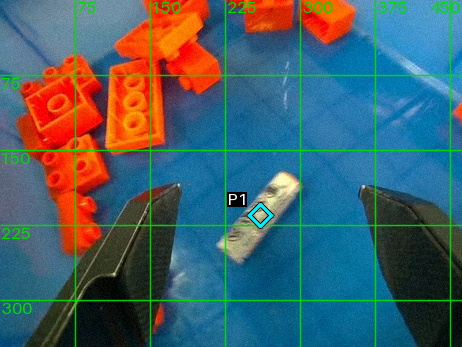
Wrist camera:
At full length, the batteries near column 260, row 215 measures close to 0.05m.
